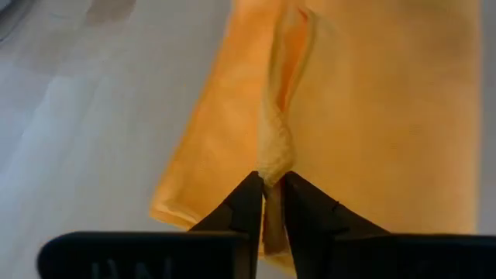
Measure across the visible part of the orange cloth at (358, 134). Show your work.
Real size ≈ 18.4 cm
Edges: (185, 134), (478, 134)
Size in pixels = 478 − 185 = 293 px
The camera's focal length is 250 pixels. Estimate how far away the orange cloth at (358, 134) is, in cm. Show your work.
Distance from the camera = focal length × real size ÷ size in pixels = 250 × 18.4 ÷ 293 = 15.7 cm
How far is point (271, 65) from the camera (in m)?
0.163
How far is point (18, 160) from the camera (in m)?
0.193
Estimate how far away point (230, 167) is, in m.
0.154
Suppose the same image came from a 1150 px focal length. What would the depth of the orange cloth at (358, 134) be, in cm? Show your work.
Distance from the camera = focal length × real size ÷ size in pixels = 1150 × 18.4 ÷ 293 = 72.2 cm
